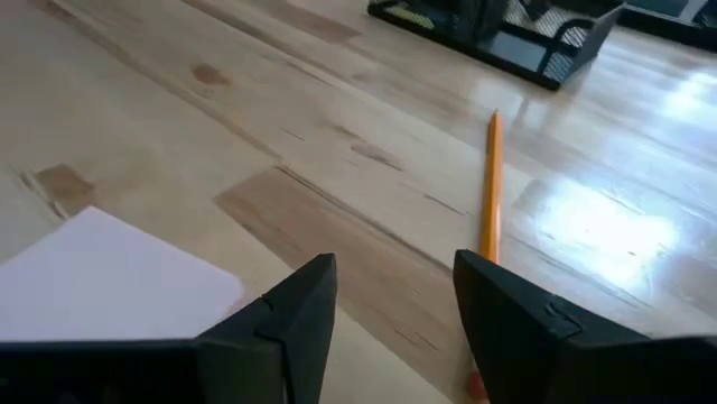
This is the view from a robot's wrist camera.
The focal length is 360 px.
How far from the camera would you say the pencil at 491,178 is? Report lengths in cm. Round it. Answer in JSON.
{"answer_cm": 19}

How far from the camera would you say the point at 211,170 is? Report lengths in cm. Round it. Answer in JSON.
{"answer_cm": 17}

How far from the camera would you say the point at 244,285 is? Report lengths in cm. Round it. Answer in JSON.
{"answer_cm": 12}

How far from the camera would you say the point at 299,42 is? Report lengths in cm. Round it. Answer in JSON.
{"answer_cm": 29}

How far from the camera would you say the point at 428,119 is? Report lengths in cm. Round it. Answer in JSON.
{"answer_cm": 23}

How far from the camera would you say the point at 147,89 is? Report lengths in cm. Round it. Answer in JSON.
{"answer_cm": 21}

